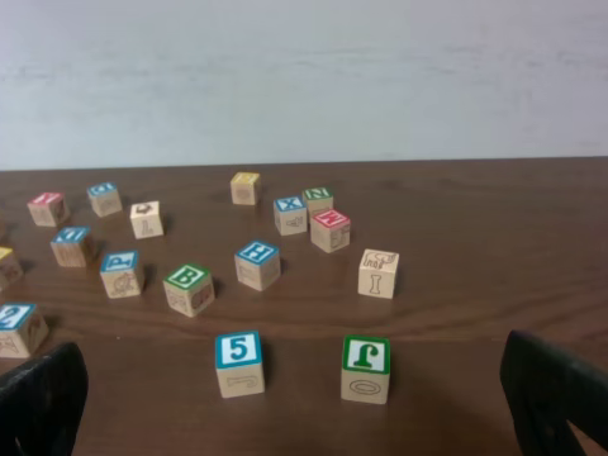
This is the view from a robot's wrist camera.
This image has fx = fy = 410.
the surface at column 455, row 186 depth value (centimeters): 53.8
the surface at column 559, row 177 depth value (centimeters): 55.1
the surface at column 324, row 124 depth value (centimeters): 59.5
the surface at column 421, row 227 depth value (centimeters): 45.5
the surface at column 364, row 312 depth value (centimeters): 34.6
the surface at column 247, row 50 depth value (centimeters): 54.3
